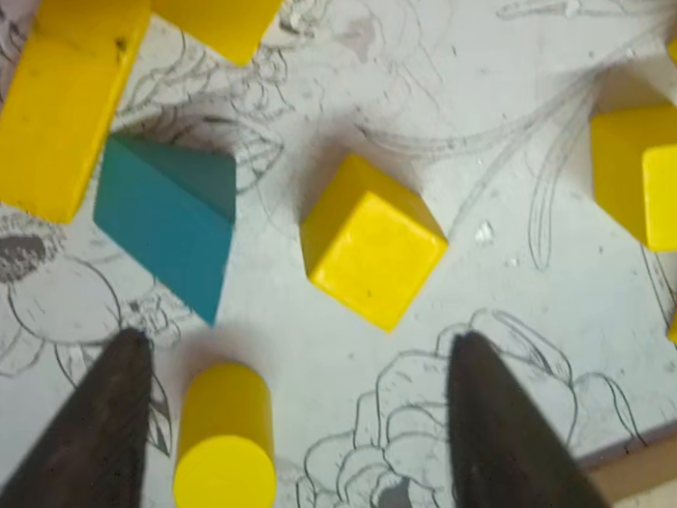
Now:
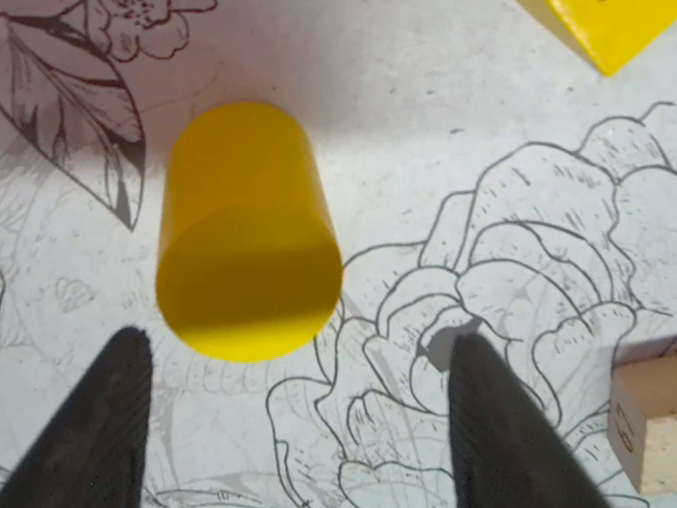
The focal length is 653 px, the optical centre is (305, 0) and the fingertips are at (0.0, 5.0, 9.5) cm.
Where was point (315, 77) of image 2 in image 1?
[257, 341]
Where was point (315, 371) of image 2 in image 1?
out of view
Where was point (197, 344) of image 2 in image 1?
out of view
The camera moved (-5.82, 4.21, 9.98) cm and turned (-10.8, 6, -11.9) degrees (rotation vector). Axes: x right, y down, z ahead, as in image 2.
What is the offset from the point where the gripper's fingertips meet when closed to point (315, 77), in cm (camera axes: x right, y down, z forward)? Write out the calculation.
Same point in image 1: (257, 341)
Lens distortion: small
Without the rotation = (257, 341) rotated by (10.8, -6, 11.9) degrees = (140, 179)
Shift in x = 140 - 315 = -175 px
Pixels from centre = 140 - 305 = -165 px
Depth = (focal length × move right - pixels from centre × move ahead) / shift = (653 × (-5.82) - (-165) × 9.98) / (-175) = (-3800.46 - (-1646.7)) / (-175) = -2153.76 / (-175) = 12.3 cm
Right of the camera = (x - centre x) × depth / focal length = (315 - 305) × 12.3 / 653 = 0.2 cm
Down from the camera = (y - centre y) × depth / focal length = (77 - 0) × 12.3 / 653 = 1.5 cm
From the fingertips = (right, down, depth) - fingertips = (0.2, 1.5, 12.3) - (0.0, 5.0, 9.5) = (0.2, -3.5, 2.8) cm
Between the fingers? no
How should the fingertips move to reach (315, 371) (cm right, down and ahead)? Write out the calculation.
Same point in image 1: out of view, so can't triangulate
Depth by eye ≈ 15.1 cm
Right of the camera ≈ 0.3 cm
Down from the camera ≈ 8.0 cm
From the fingertips = (right, down, depth) - fingertips = (0.3, 8.0, 15.1) - (0.0, 5.0, 9.5) = (0.3, 3.0, 5.6) cm
Between the fingers? no
